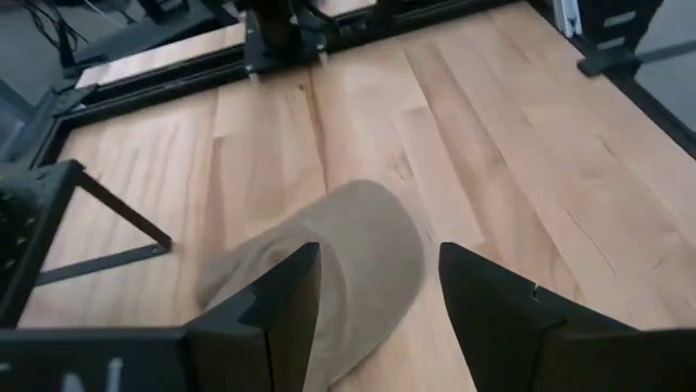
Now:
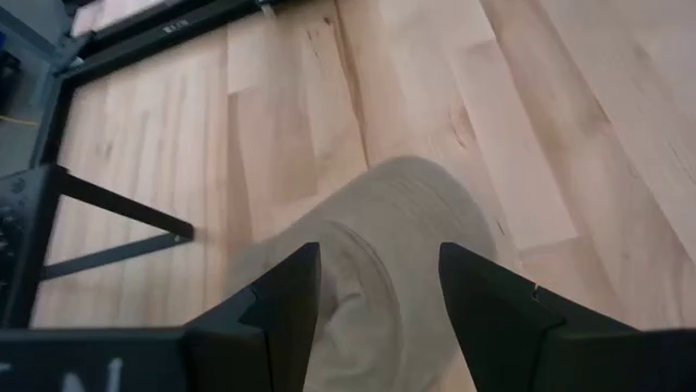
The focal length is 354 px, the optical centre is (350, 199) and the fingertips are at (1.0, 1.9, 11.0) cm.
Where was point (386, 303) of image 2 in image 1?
[336, 287]
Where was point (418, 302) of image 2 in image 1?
[363, 287]
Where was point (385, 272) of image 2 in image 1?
[338, 264]
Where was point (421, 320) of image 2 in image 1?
[365, 302]
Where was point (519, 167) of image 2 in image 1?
[443, 194]
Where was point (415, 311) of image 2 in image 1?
[359, 295]
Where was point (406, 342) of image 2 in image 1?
[349, 319]
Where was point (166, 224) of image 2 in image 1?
[154, 234]
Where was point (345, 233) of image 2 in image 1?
[314, 237]
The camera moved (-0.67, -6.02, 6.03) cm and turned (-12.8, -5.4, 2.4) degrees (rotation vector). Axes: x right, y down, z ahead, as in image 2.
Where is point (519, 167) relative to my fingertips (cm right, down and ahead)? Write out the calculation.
Same point in image 1: (443, 194)
Lens distortion: small
With the camera's turn undone = (443, 194) rotated by (12.8, 5.4, -2.4) degrees = (481, 107)
Parallax in y = 107 - 167 = -60 px
Pixels from centre = 107 - 199 = -92 px
Depth = (focal length * move down - pixels from centre * move ahead) / parallax = (354 * (-6.02) - (-92) * 6.03) / (-60) = (-2131.08 - (-554.76)) / (-60) = -1576.32 / (-60) = 26.3 cm
Right of the camera = (x - centre x) * depth / focal length = (519 - 350) * 26.3 / 354 = 12.6 cm
Down from the camera = (y - centre y) * depth / focal length = (167 - 199) * 26.3 / 354 = -2.4 cm
From the fingertips = (right, down, depth) - fingertips = (12.6, -2.4, 26.3) - (1.0, 1.9, 11.0) = (11.6, -4.3, 15.3) cm
Between the fingers? no
